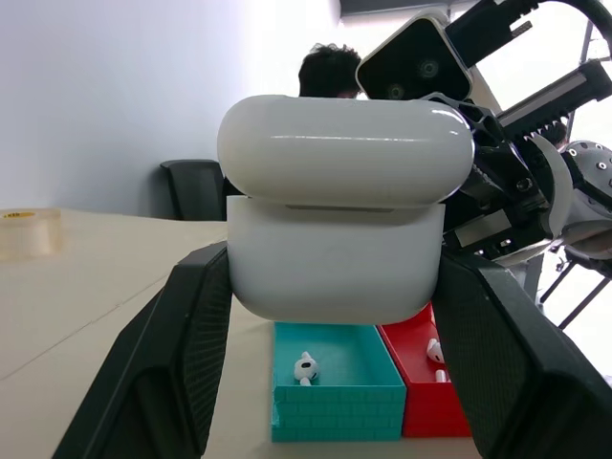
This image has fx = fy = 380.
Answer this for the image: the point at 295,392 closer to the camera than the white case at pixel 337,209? no
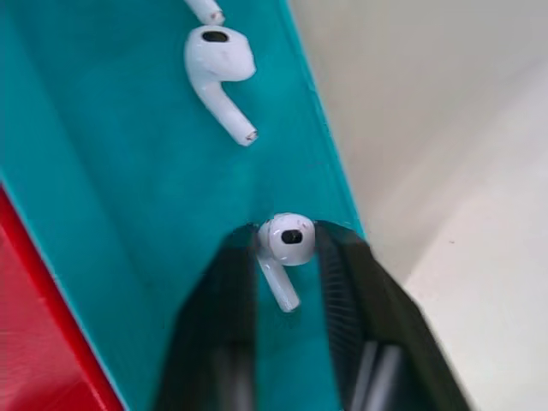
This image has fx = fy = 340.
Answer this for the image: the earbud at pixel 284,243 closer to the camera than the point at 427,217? yes
